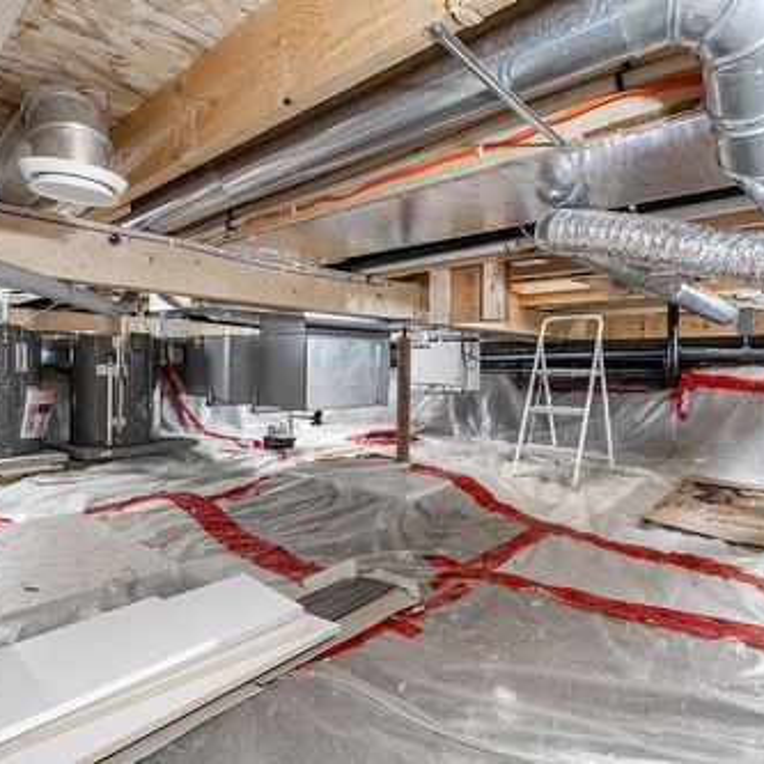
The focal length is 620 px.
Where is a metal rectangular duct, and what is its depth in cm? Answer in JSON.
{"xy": [515, 191], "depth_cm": 203.9}
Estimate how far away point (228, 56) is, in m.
1.60
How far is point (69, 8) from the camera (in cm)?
142.1
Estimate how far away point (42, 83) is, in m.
1.69
